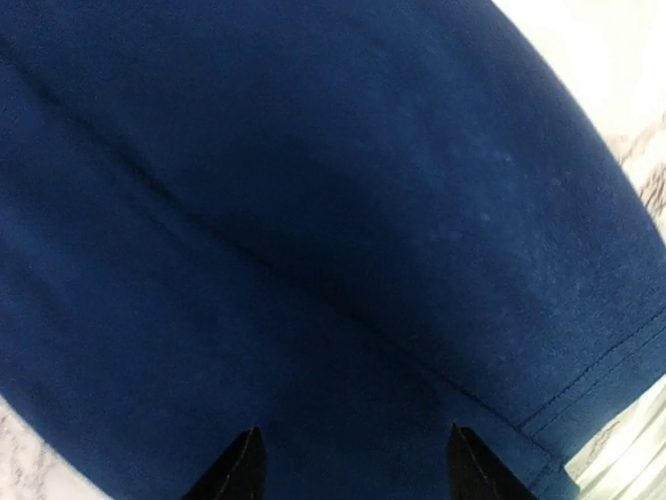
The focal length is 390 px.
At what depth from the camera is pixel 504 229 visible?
3.95 inches

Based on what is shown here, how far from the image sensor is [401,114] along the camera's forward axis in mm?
96

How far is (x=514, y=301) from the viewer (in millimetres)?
103

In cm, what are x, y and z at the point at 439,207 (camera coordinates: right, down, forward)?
(2.8, -1.1, 10.0)

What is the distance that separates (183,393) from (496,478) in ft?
0.29

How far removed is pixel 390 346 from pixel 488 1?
4.11 inches

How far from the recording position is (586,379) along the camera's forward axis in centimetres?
10.5

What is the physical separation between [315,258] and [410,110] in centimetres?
4.7

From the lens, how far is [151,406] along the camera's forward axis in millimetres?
107

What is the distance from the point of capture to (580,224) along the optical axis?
9.9 cm

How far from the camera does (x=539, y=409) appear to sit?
10.8 centimetres

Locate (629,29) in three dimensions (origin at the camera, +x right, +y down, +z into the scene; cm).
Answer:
(10.3, -7.8, 9.2)

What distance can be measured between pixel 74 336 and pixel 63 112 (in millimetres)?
71

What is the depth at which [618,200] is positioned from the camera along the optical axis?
96 mm

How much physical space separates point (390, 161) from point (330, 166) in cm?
1.6

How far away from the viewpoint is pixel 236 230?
0.330ft

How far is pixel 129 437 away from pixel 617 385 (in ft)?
0.55

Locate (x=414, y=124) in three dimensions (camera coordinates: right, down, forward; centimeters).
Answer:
(2.1, -3.3, 9.6)
